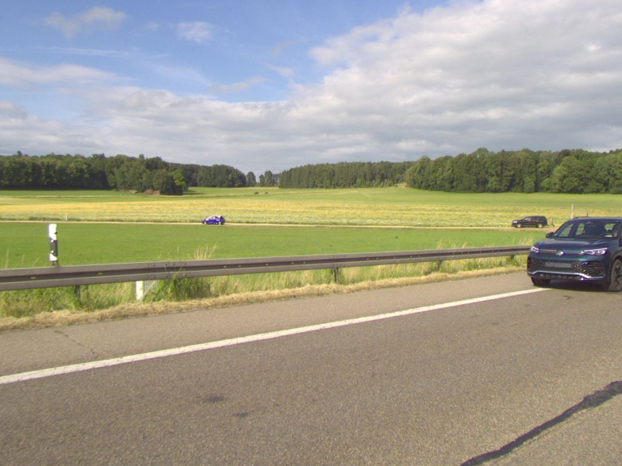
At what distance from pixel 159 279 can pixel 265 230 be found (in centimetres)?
6939

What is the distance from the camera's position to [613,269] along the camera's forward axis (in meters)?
11.3

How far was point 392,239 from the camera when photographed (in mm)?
58599

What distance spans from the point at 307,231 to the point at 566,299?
63990 mm

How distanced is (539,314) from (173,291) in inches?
241

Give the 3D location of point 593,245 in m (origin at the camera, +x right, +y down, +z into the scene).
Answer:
(6.05, 0.25, 11.43)

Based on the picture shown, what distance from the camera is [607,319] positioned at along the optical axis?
812 cm

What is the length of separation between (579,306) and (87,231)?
71.0 metres

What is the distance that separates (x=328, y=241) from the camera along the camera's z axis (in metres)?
55.2

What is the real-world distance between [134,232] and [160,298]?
216ft

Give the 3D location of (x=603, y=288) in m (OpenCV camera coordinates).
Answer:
(6.50, 1.18, 11.88)

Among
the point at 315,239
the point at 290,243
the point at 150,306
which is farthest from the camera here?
the point at 315,239

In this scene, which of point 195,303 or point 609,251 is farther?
point 609,251

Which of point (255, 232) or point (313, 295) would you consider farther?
point (255, 232)

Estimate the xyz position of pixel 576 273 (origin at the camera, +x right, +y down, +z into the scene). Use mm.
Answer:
(5785, 850, 11644)

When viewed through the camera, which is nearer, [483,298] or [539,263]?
[483,298]

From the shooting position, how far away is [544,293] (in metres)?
11.2

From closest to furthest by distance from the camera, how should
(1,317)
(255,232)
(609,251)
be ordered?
(1,317) → (609,251) → (255,232)

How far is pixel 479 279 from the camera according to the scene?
13708mm

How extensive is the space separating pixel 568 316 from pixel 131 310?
22.5ft

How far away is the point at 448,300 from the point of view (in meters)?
10.1

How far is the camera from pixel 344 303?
9.50 m

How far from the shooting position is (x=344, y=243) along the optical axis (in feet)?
173
